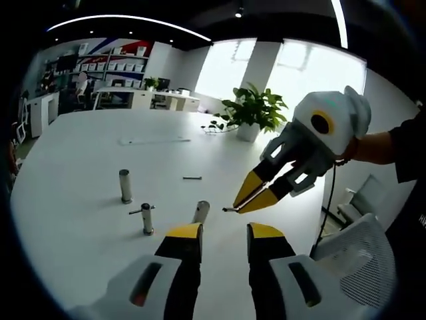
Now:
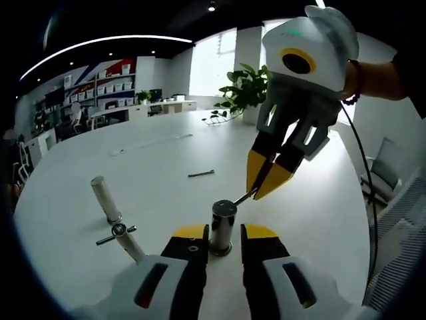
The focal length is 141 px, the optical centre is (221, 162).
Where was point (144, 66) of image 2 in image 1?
[159, 52]
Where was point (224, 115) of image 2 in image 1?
[221, 127]
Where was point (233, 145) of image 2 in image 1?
[221, 158]
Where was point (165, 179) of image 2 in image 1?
[165, 176]
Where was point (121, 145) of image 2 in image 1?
[129, 135]
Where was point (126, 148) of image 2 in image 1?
[133, 140]
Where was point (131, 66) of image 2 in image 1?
[147, 49]
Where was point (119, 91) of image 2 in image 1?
[129, 71]
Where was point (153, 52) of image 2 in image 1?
[171, 41]
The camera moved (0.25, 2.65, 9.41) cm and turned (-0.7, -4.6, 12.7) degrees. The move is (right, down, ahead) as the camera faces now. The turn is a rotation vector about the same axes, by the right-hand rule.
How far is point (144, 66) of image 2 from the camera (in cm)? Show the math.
Same point in image 1: (159, 52)
Lens distortion: too large to triangulate
Estimated depth ≈ 362.7 cm
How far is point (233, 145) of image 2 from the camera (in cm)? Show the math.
Same point in image 1: (221, 158)
Lens distortion: small
Without the rotation = (221, 158) rotated by (0.7, 4.6, -12.7) degrees = (231, 155)
Disparity in y = 155 − 145 = 10 px
Pixels from centre = 155 − 162 = -7 px
Depth = (focal length × move down − pixels from centre × move ahead) / disparity = (141 × 2.65 − (-7) × 9.41) / 10 = (373.65 − (-65.87)) / 10 = 439.52 / 10 = 44.0 cm
